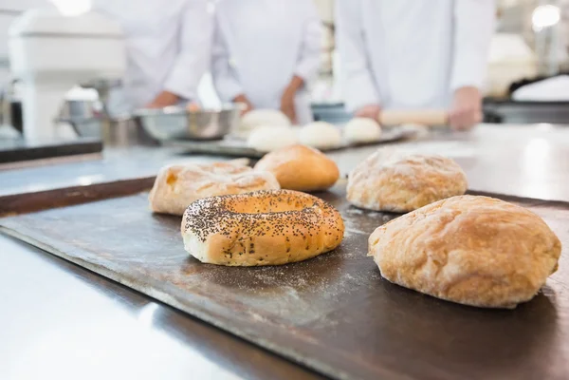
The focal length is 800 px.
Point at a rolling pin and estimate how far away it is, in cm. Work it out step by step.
Pixel: (413, 117)
Endpoints: (379, 117), (448, 117)
Span in pixels = 448 − 379 = 69 px
Physical span ≈ 20.7 cm
Distance = focal length × physical span / span in pixels = 800 × 20.7 / 69 = 240.0 cm
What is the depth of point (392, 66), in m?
3.07
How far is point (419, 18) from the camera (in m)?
2.92
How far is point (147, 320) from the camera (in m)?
1.18
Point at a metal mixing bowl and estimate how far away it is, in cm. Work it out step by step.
Pixel: (189, 123)
Endpoints: (140, 123), (238, 122)
Span in pixels = √((238 − 140)² + (123 − 122)²) = 98 px
Physical span ≈ 26.1 cm
Distance = focal length × physical span / span in pixels = 800 × 26.1 / 98 = 213.1 cm
